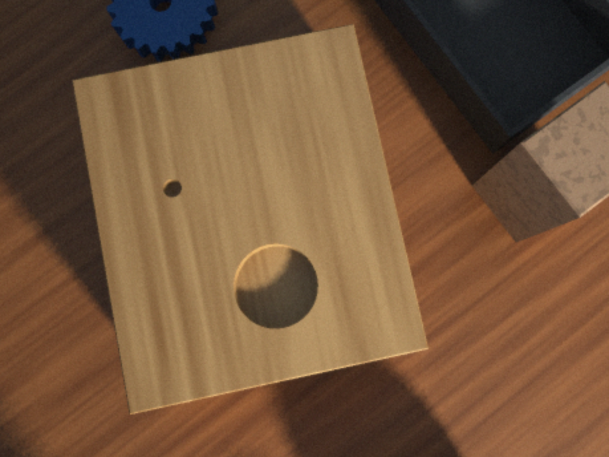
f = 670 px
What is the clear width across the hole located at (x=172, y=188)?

7 millimeters.

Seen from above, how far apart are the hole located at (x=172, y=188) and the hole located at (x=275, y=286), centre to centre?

51 millimeters.

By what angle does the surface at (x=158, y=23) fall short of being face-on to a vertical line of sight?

0°.

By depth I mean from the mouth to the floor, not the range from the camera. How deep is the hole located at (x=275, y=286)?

8 millimeters.

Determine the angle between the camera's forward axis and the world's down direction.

8°.

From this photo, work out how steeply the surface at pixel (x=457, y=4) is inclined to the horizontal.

0°.

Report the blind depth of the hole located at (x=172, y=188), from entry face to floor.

5 millimeters.

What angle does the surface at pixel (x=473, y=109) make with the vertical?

0°.

